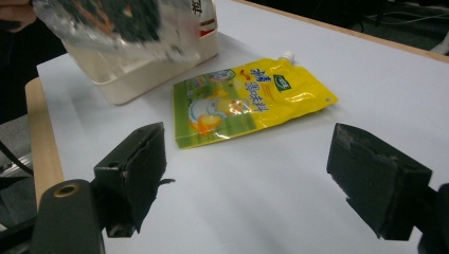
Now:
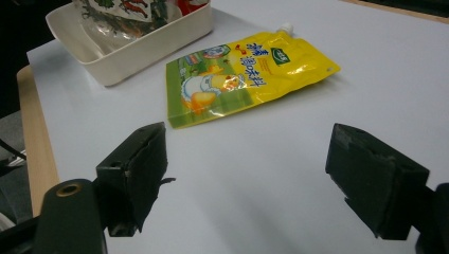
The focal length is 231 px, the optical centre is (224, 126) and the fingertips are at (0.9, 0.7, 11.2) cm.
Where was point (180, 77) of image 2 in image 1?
[187, 99]
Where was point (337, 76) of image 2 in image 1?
[335, 106]
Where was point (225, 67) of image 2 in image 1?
[230, 91]
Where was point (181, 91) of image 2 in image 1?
[188, 113]
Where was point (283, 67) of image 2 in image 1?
[284, 93]
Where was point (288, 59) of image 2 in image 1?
[289, 86]
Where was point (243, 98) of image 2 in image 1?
[246, 123]
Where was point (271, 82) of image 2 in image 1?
[273, 107]
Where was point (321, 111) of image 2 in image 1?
[321, 137]
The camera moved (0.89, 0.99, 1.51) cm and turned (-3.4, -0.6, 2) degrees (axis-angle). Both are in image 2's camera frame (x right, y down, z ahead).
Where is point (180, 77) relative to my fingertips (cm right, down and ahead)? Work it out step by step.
In image 1: (187, 99)
Lens distortion: small
Without the rotation = (187, 99) rotated by (3.4, 0.6, -2) degrees = (188, 86)
Shift in y = 86 − 77 = 9 px, too small to triangulate
Depth by eye ≈ 30.3 cm
Right of the camera = (x − centre x) × depth ÷ focal length = (180 − 224) × 30.3 ÷ 231 = -5.8 cm
Down from the camera = (y − centre y) × depth ÷ focal length = (77 − 126) × 30.3 ÷ 231 = -6.4 cm
Offset = (right, down, depth) − fingertips = (-5.8, -6.4, 30.3) − (0.9, 0.7, 11.2) = (-6.7, -7.1, 19.1) cm
Would closing now pinch that exact spot? no
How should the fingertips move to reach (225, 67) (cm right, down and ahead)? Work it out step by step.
In image 1: (230, 91)
Lens distortion: small
Without the rotation = (230, 91) rotated by (3.4, 0.6, -2) degrees = (231, 77)
Shift in y = 77 − 67 = 10 px
Pixels from centre = 77 − 126 = -49 px
Depth = (focal length × move down − pixels from centre × move ahead) ÷ shift = (231 × 0.99 − (-49) × 1.51) ÷ 10 = (228.69 − (-73.99)) ÷ 10 = 302.68 ÷ 10 = 30.3 cm
Right of the camera = (x − centre x) × depth ÷ focal length = (225 − 224) × 30.3 ÷ 231 = 0.1 cm
Down from the camera = (y − centre y) × depth ÷ focal length = (67 − 126) × 30.3 ÷ 231 = -7.7 cm
Offset = (right, down, depth) − fingertips = (0.1, -7.7, 30.3) − (0.9, 0.7, 11.2) = (-0.8, -8.4, 19.1) cm
Would closing now pinch that exact spot? no
